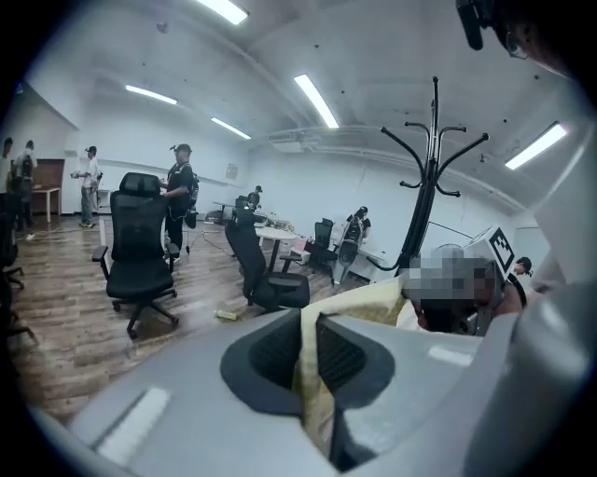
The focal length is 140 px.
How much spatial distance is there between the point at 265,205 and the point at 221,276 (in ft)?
10.41

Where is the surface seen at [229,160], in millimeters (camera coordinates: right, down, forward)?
(-2476, -2804, 4230)

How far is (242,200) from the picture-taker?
466.1 centimetres

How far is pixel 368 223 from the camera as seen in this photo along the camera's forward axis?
2.48 meters

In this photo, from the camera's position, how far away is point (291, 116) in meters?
2.70

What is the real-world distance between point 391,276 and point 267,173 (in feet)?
15.46

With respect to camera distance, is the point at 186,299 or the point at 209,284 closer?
the point at 186,299

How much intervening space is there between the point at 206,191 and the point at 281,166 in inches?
103.00

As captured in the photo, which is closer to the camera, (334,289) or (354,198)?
(334,289)

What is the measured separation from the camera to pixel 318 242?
2.73 metres

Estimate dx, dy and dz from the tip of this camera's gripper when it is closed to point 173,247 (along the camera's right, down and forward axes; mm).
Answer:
(-999, 0, 770)

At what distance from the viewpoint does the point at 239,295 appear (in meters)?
1.53

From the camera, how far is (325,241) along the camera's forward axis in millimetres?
3073

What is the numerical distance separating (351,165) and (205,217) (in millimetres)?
4718

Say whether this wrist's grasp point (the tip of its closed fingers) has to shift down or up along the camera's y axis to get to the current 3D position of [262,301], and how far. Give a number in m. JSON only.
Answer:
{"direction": "down", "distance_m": 0.426}

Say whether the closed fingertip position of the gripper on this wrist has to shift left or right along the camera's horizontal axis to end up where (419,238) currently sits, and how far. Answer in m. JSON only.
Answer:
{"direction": "right", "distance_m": 0.386}

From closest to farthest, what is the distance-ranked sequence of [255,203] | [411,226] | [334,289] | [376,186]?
[411,226], [334,289], [376,186], [255,203]

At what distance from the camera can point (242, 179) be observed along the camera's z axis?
16.392 ft

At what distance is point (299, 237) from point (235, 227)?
249.8 centimetres

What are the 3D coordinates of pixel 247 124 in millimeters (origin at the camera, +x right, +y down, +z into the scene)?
(-1531, -3425, 3294)

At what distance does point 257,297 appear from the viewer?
1.04 meters

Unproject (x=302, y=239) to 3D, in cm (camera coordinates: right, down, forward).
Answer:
(6.2, -1.5, 307.4)

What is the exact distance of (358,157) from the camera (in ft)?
9.77

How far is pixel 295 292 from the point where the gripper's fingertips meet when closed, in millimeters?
1098

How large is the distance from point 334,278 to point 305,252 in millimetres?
825

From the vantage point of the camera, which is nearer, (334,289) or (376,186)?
(334,289)

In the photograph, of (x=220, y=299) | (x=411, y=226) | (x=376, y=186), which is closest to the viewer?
(x=411, y=226)
